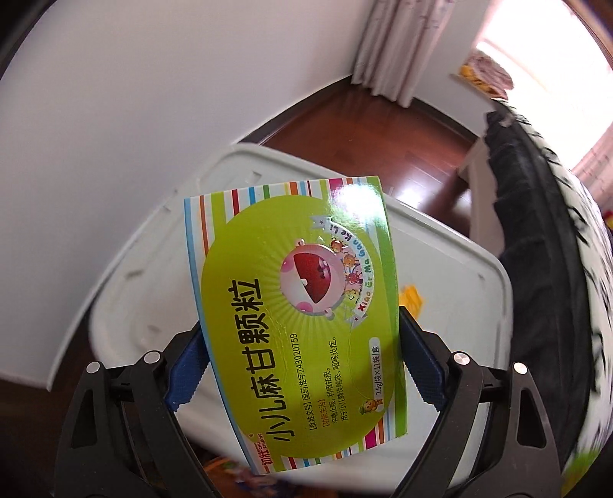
Prompt: For this image, determine the depth of the surface at (499, 181). Report lengths in centimeters.
Response: 60.2 centimetres.

Prompt: The surface at (373, 244) is how far from the camera in centimeters?
Response: 10.5 centimetres.

Prompt: What's the z-distance of the surface at (182, 368) from the camera in centimeters?
Response: 7.1 centimetres.

Prompt: Tell me the distance between the camera and the surface at (133, 322). Report lengths in centimeters.
Response: 23.4 centimetres.

Prompt: Which of the two, the surface at (240, 317) or the surface at (149, 338), is further from the camera?
Response: The surface at (149, 338).

